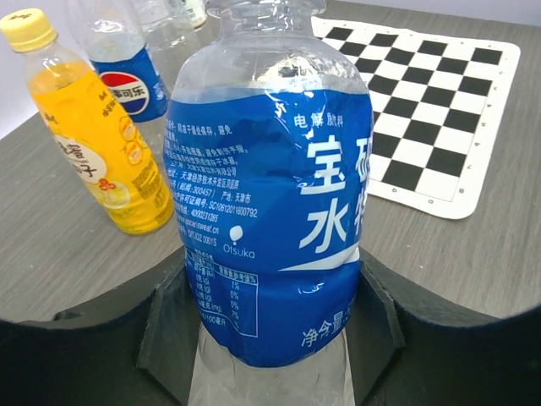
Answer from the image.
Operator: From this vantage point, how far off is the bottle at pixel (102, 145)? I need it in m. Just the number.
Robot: 0.305
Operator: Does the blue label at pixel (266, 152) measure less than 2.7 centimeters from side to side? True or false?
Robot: False
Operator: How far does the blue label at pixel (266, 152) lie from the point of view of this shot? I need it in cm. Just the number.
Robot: 8.1
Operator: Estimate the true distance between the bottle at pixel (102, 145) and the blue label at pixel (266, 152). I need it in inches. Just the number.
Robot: 10.6
